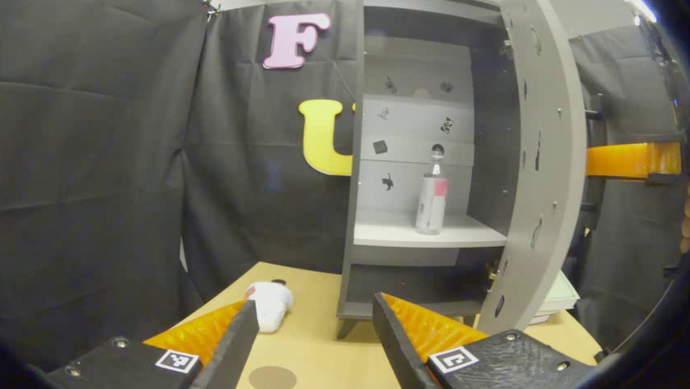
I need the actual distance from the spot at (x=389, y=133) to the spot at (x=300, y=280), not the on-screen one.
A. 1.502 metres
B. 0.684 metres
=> B
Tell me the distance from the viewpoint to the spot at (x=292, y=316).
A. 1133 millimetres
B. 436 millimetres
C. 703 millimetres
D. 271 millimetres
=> C
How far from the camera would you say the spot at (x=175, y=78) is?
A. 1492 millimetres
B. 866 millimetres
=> B
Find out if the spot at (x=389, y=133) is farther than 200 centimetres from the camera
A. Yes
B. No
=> B
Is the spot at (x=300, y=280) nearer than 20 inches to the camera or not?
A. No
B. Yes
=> A
